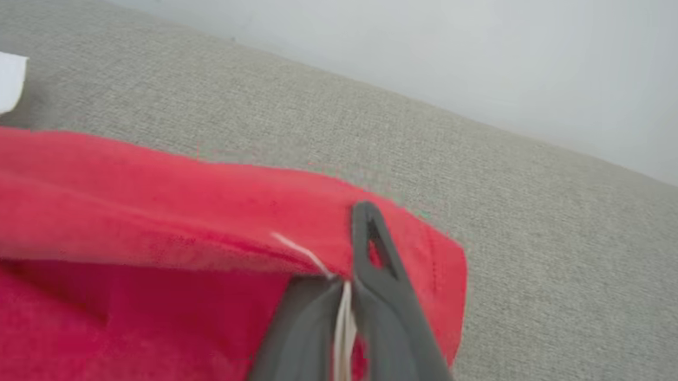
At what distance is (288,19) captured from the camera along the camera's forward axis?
46.5 centimetres

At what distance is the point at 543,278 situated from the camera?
20.7 centimetres

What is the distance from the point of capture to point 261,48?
1.620 feet

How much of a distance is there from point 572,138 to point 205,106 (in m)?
0.416

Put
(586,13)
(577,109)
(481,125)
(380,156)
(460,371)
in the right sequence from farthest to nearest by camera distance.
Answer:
(577,109) → (586,13) → (481,125) → (380,156) → (460,371)

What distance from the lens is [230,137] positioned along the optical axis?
0.775 ft

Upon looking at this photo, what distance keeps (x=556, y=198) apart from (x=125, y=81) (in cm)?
27.0

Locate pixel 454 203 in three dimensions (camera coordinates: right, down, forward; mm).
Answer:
(65, 7, 234)

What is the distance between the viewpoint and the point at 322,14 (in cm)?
45.3

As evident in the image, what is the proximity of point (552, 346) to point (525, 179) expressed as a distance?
119 mm

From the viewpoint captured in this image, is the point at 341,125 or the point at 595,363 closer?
the point at 595,363

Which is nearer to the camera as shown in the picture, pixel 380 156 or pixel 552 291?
pixel 552 291

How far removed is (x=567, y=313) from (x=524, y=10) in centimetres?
32.3

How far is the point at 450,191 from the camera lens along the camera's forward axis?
24.0 cm

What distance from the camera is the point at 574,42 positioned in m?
0.411

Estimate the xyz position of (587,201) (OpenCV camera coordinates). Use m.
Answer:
(0.162, 0.007, 0.265)

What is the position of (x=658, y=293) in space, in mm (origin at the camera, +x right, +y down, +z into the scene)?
(175, 57, 217)

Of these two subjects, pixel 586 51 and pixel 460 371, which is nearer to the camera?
pixel 460 371

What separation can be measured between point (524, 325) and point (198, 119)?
0.654 feet

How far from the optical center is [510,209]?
24.0 cm

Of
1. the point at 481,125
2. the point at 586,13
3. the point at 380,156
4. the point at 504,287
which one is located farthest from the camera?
the point at 586,13

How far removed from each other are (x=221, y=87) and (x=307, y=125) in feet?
0.200

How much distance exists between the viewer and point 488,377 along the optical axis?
0.165 m
